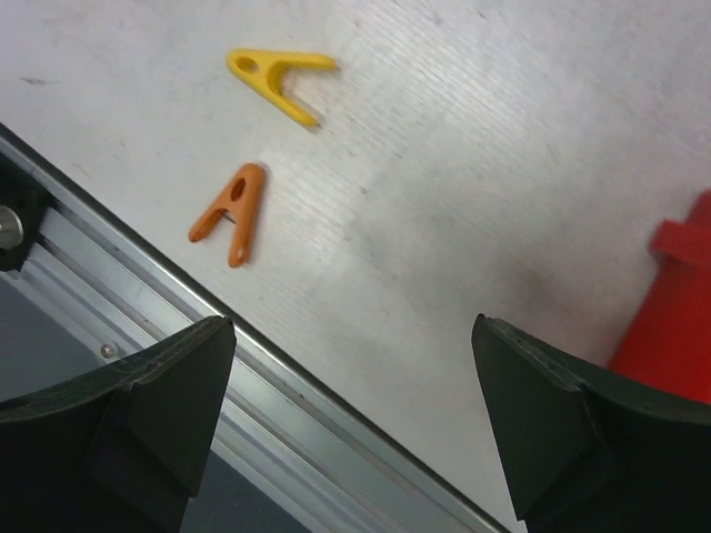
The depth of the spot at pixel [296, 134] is 0.236 m.
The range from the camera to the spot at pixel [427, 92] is 0.215 m.
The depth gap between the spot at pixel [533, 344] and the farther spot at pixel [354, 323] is 0.138 m.
